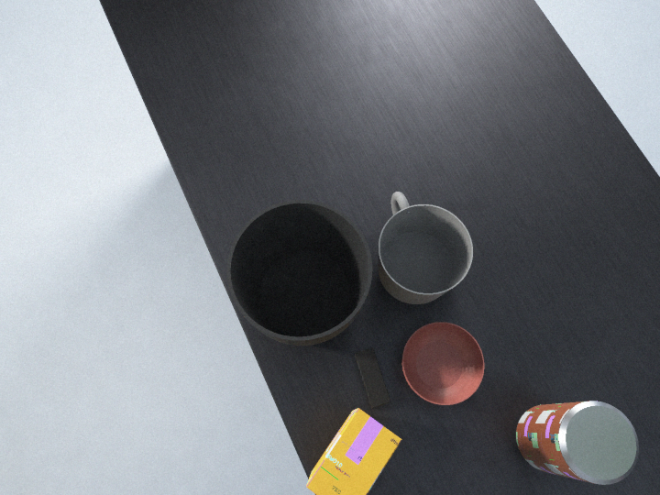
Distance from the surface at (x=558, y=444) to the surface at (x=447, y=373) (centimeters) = 14.6
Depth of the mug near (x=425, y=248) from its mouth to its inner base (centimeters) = 6.8
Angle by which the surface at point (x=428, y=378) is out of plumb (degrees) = 89
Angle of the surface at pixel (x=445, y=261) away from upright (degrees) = 89
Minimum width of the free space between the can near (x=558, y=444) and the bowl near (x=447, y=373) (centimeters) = 5.5
